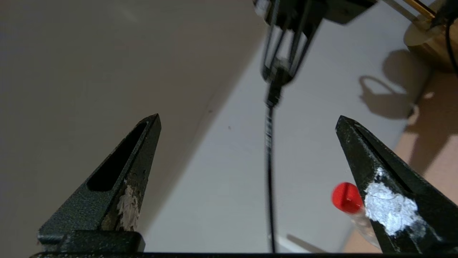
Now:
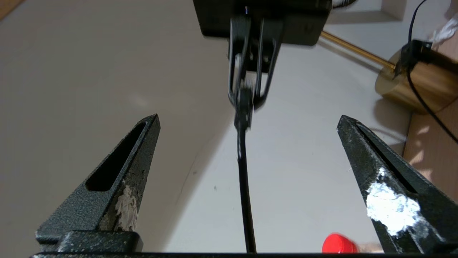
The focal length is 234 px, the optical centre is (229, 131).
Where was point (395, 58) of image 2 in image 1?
[436, 5]
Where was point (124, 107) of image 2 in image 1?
[138, 36]
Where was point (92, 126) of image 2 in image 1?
[105, 54]
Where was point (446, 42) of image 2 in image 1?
out of view
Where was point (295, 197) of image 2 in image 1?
[302, 142]
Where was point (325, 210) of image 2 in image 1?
[327, 156]
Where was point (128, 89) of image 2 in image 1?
[142, 14]
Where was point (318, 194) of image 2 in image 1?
[324, 142]
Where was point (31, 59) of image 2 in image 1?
out of view
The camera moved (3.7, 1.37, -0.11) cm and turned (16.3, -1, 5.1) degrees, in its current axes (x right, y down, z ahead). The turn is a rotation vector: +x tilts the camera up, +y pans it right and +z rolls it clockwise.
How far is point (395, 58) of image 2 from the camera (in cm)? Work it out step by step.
In image 1: (436, 5)
Lens distortion: small
With the camera's turn undone = (436, 5) rotated by (-16.3, 1, -5.1) degrees = (412, 64)
Shift in x = 412 - 395 = 17 px
Pixels from centre = 412 - 229 = 183 px
Depth = (focal length * move right - pixels from centre * move ahead) / shift = (234 * 3.7 - 183 * (-0.11)) / 17 = (865.8 - (-20.13)) / 17 = 885.93 / 17 = 52.1 cm
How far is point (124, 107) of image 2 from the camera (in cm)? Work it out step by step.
In image 1: (138, 36)
Lens distortion: small
With the camera's turn undone = (138, 36) rotated by (-16.3, 1, -5.1) degrees = (144, 115)
Shift in x = 144 - 124 = 20 px
Pixels from centre = 144 - 229 = -85 px
Depth = (focal length * move right - pixels from centre * move ahead) / shift = (234 * 3.7 - (-85) * (-0.11)) / 20 = (865.8 - 9.35) / 20 = 856.45 / 20 = 42.8 cm
